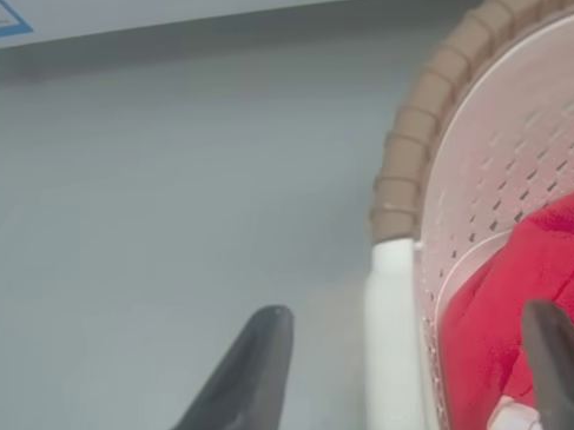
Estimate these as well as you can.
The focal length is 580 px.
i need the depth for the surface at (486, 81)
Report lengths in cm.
approximately 12.4 centimeters
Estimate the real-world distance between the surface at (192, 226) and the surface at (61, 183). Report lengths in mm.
approximately 65 millimeters
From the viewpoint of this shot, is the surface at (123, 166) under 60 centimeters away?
yes
